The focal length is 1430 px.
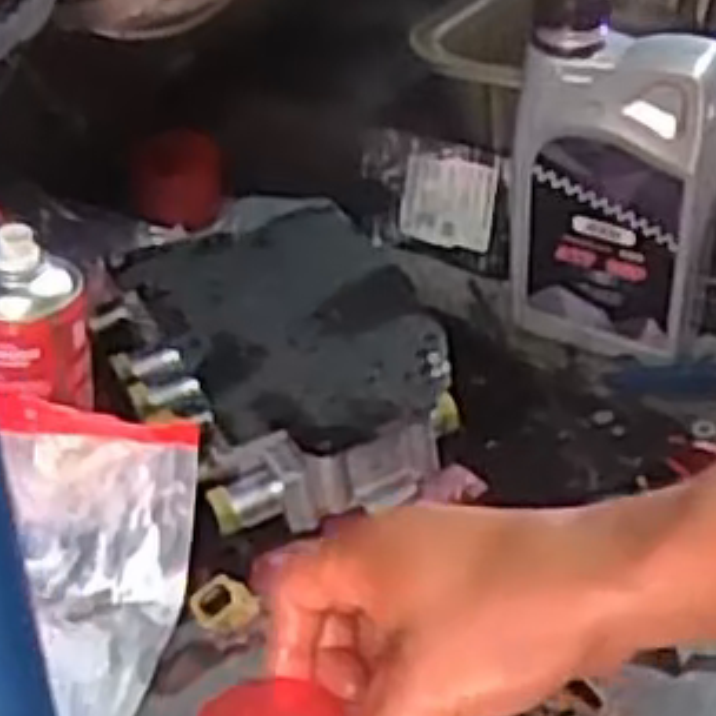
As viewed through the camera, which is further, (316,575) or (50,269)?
(50,269)

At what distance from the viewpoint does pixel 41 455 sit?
0.72 m

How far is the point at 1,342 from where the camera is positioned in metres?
0.69

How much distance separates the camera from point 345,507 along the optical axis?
746 mm

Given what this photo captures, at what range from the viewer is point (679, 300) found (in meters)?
0.84

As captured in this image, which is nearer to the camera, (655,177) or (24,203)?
(655,177)

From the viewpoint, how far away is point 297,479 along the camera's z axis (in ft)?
2.40

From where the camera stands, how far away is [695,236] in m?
0.81

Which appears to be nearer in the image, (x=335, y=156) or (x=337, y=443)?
(x=337, y=443)

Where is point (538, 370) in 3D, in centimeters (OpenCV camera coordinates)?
(10.5, 0.7, 84.7)

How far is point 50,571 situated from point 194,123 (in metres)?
0.38

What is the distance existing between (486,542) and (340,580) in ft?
0.19

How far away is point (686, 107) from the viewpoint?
0.76m

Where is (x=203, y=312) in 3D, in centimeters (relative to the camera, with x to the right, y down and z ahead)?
(-9.2, -2.7, 84.6)

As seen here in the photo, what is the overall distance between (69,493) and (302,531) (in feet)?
0.40

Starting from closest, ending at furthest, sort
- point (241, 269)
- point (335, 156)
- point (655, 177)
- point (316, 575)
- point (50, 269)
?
point (316, 575), point (50, 269), point (655, 177), point (241, 269), point (335, 156)

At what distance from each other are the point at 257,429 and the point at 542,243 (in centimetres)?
21.6

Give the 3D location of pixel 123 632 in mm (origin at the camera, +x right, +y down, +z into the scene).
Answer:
(-118, 137, 716)

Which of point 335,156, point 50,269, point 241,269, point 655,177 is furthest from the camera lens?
point 335,156

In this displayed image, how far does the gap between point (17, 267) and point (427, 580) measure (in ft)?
1.06

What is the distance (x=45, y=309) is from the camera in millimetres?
701

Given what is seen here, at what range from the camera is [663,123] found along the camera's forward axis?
2.532ft

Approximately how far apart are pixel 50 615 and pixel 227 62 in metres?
0.53
